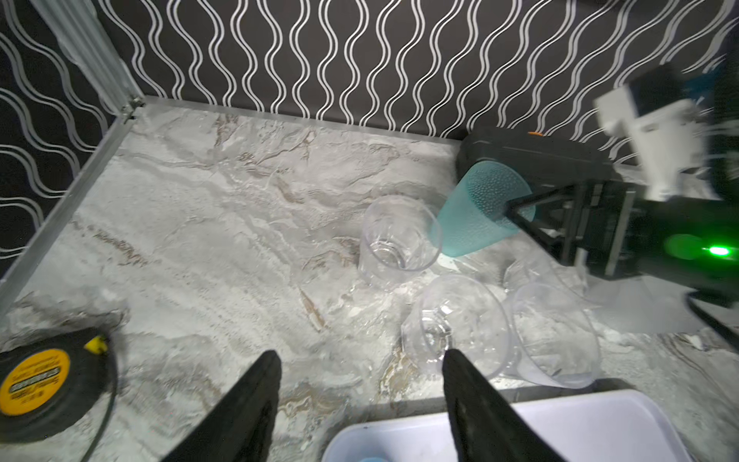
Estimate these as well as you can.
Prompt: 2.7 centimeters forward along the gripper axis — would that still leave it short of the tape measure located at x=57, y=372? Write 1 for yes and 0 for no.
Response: 1

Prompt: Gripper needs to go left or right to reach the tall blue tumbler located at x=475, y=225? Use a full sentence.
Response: In the photo, the tall blue tumbler located at x=475, y=225 is found to the right of the gripper.

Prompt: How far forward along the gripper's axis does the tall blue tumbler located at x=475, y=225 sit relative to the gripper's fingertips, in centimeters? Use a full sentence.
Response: Along where the gripper points, the separation between its tips and the tall blue tumbler located at x=475, y=225 is 18.2 centimeters.

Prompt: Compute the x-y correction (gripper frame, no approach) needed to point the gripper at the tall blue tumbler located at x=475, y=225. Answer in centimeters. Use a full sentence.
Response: The alignment correction needed for the tall blue tumbler located at x=475, y=225 in gripper coordinates is 12.0 centimeters to the right and 4.4 centimeters down.

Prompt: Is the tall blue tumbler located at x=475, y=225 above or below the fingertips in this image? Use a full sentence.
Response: In the image, the tall blue tumbler located at x=475, y=225 is above the fingertips.

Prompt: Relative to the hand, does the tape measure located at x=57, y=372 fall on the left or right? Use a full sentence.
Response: Aligning the TCP with the tape measure located at x=57, y=372 requires a shift to the left.

